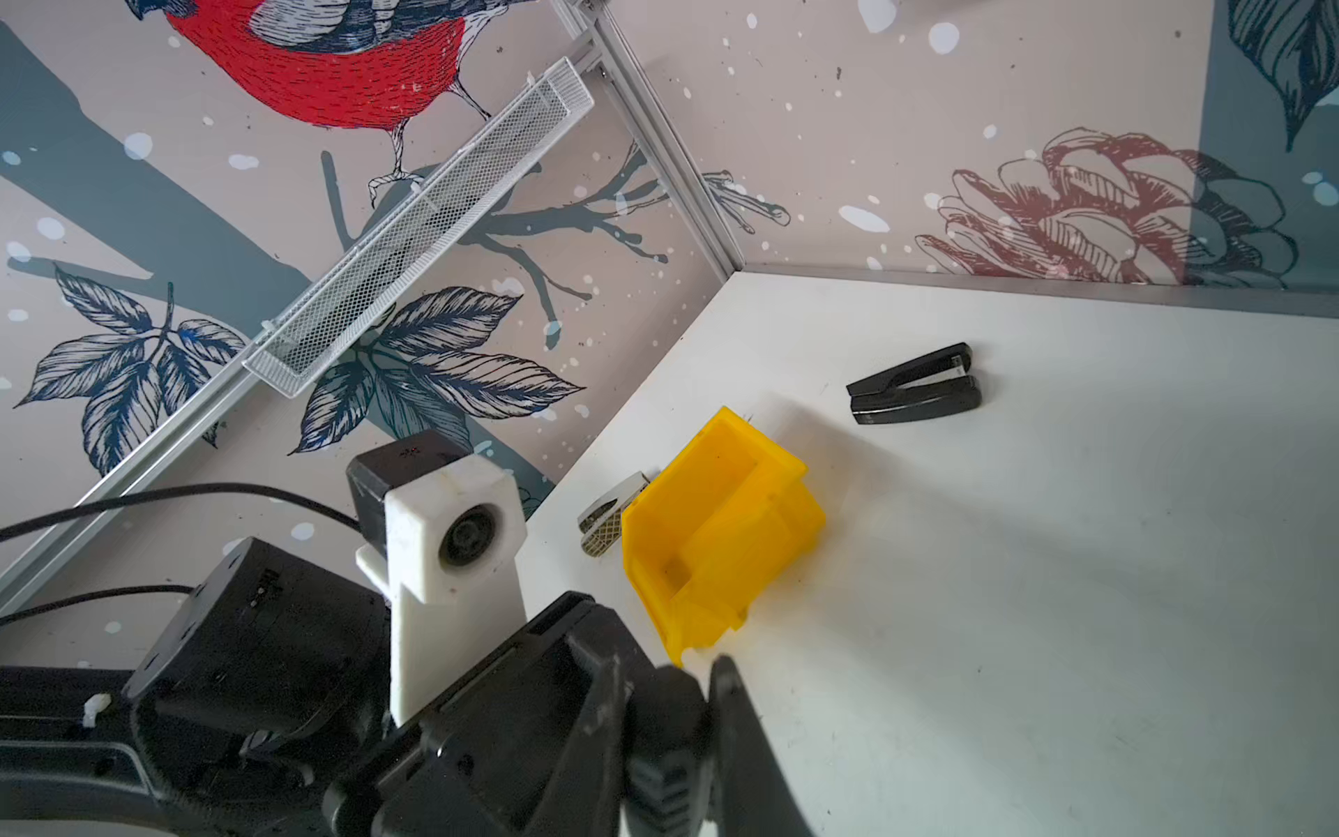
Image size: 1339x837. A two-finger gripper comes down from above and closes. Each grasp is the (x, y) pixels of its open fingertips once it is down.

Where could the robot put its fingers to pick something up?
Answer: [[756, 478], [792, 443]]

